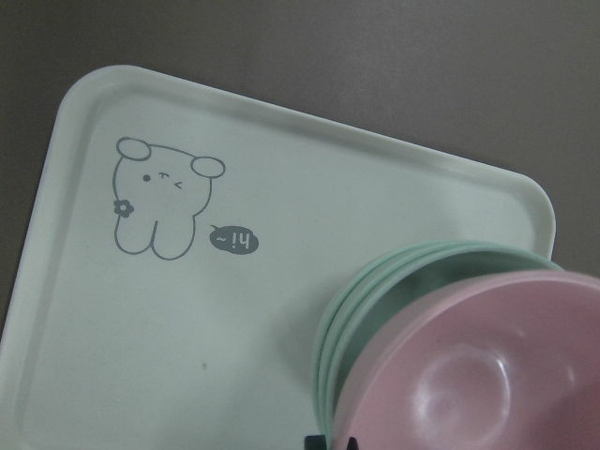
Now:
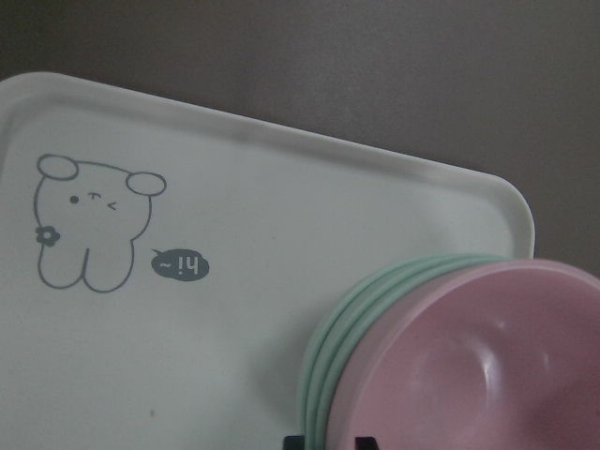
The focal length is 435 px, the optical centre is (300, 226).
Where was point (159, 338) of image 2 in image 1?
[213, 302]
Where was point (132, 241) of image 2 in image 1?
[194, 216]
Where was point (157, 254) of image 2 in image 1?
[214, 229]
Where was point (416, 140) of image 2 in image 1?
[451, 137]
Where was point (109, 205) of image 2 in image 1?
[176, 184]
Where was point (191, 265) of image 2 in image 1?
[243, 241]
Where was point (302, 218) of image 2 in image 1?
[342, 204]
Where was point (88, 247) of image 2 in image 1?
[157, 220]
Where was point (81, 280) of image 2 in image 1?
[149, 248]
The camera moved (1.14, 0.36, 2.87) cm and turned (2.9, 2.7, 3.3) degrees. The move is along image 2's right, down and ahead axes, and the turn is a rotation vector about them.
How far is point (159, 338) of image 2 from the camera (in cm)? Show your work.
Same point in image 1: (213, 302)
Lens distortion: small
With the camera's turn undone = (213, 302) rotated by (-2.9, -2.7, -3.3) degrees = (196, 331)
Shift in x = 196 - 159 = 37 px
Pixels from centre = 196 - 300 = -104 px
Depth = (focal length * move right - pixels from centre * move ahead) / shift = (435 * 1.14 - (-104) * 2.87) / 37 = (495.9 - (-298.48)) / 37 = 794.38 / 37 = 21.5 cm
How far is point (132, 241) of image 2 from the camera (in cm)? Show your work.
Same point in image 1: (194, 216)
Lens distortion: small
With the camera's turn undone = (194, 216) rotated by (-2.9, -2.7, -3.3) degrees = (172, 245)
Shift in x = 172 - 132 = 40 px
Pixels from centre = 172 - 300 = -128 px
Depth = (focal length * move right - pixels from centre * move ahead) / shift = (435 * 1.14 - (-128) * 2.87) / 40 = (495.9 - (-367.36)) / 40 = 863.26 / 40 = 21.6 cm
